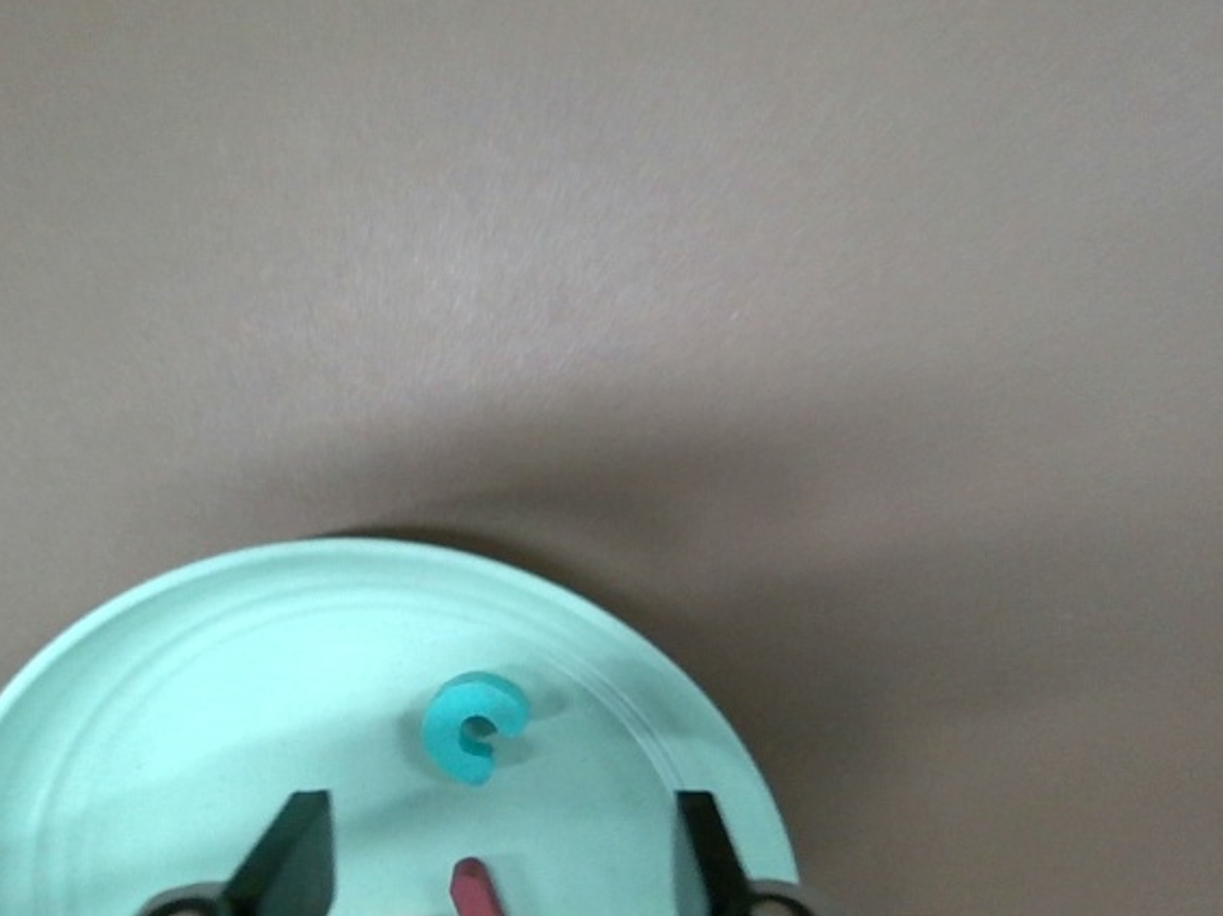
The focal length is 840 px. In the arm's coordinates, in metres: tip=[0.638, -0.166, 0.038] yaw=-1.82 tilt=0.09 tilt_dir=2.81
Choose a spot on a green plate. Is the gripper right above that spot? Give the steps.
Green plate: at (256, 674)
Going straight down, the gripper lands at: (512, 744)
Error right in the picture ≈ -0.060 m
Error up in the picture ≈ 0.020 m
Picture right, in the arm's axes = (cos(yaw), sin(yaw)) = (cos(-1.82), sin(-1.82)) = (-0.247, -0.969)
Picture up, in the arm's axes = (-sin(yaw), cos(yaw)) = (0.969, -0.247)
Move = error right · picture right + error up · picture up = -0.060 · (-0.247, -0.969) + 0.020 · (0.969, -0.247) = (0.034, 0.053) m
New position = tip + move = (0.638, -0.166) + (0.034, 0.053) = (0.672, -0.113) m
Distance to move = √(0.034² + 0.053²) = 0.063 m
Lined up (within 0.02 m)? 0.063 ≥ 0.02, so no
